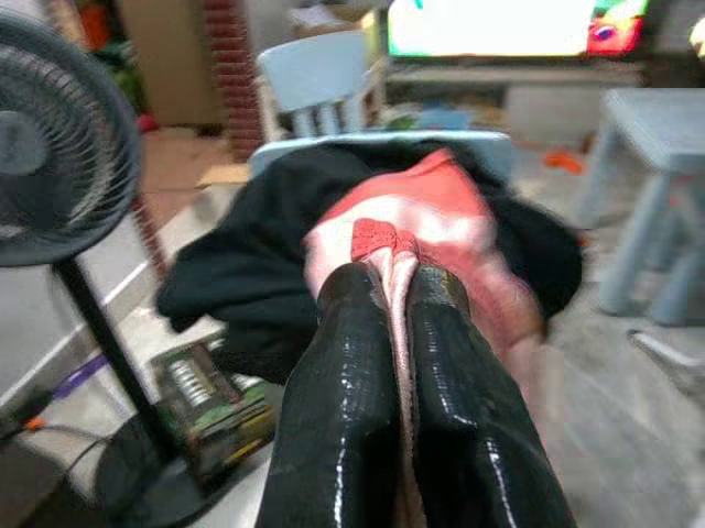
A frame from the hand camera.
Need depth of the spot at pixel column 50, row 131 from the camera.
It's about 0.488 meters away.
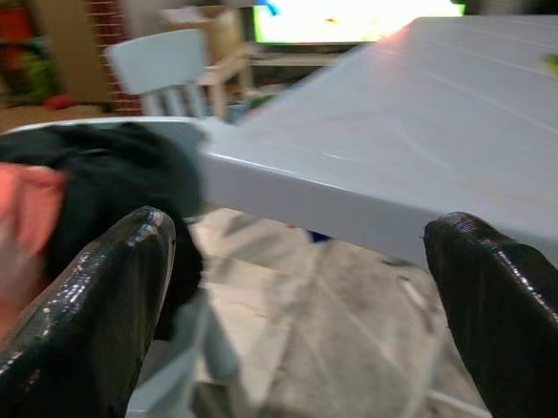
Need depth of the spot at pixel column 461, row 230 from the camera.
It's about 0.090 meters away.
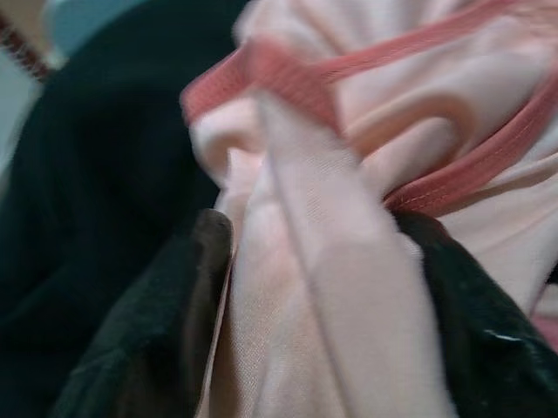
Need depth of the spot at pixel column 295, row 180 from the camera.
It's about 0.086 meters away.
